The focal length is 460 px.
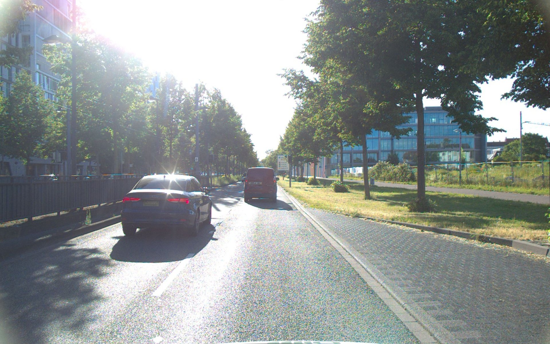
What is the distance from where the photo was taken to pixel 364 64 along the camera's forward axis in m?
17.1

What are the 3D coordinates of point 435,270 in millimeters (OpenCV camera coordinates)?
(2409, 1483, 7133)

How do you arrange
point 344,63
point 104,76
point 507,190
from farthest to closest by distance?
point 507,190
point 344,63
point 104,76

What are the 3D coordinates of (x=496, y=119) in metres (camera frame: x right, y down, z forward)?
(8.41, -1.85, 17.97)

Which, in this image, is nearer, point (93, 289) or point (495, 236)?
point (93, 289)

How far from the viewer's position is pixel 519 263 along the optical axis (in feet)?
24.2

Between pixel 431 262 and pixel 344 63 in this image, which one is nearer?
pixel 431 262

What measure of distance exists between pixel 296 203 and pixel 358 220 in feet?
34.4

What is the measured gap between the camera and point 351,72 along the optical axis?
17.6 metres

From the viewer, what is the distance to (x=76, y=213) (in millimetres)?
12641

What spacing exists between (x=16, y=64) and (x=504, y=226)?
36.1ft

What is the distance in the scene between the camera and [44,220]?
1067 cm

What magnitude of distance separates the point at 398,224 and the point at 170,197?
21.2 ft

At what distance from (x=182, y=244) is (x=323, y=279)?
4.20m

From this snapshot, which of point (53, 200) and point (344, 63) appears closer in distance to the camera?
point (53, 200)

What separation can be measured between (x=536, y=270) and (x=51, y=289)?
686 centimetres

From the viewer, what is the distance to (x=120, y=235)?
10.2m

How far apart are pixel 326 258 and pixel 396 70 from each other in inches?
432

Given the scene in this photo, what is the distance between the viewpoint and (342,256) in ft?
28.4

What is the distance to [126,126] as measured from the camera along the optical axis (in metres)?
54.8

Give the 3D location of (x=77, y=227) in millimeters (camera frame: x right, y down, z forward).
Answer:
(-5023, 1382, 11497)

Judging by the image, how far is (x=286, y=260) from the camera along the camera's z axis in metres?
8.24

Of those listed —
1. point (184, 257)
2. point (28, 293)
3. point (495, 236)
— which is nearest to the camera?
point (28, 293)
